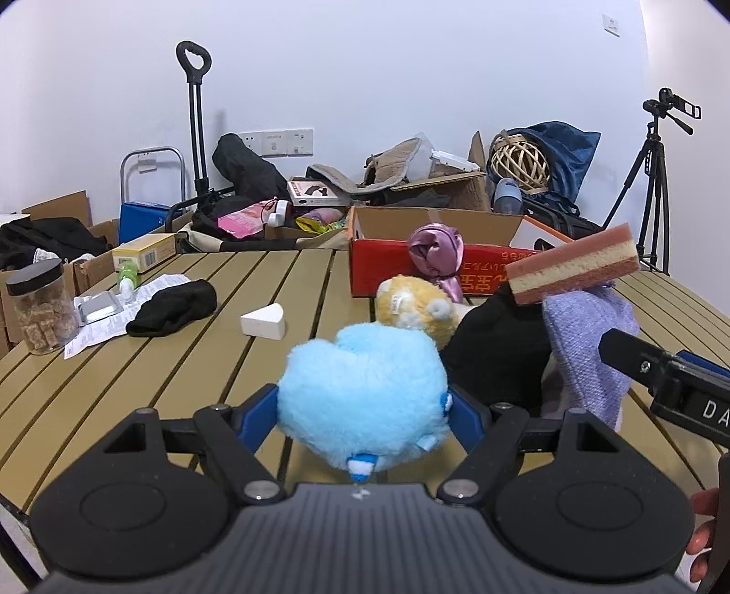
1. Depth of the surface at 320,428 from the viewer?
12.3 cm
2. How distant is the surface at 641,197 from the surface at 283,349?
152.8 cm
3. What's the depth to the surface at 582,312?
16.7 cm
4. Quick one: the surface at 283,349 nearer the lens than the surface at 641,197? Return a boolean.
true
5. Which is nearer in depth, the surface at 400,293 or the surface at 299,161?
the surface at 400,293
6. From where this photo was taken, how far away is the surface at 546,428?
8.7 cm
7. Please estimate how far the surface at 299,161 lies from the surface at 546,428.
112.2 cm
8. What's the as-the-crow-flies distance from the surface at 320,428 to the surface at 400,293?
12.2 cm
